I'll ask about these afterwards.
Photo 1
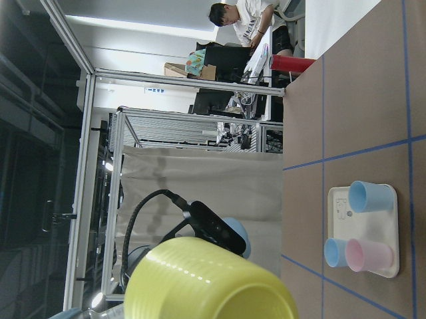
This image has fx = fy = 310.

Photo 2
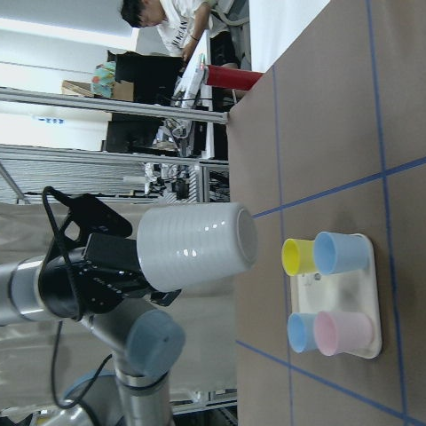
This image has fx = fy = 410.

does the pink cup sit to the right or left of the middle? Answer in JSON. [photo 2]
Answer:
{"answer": "right"}
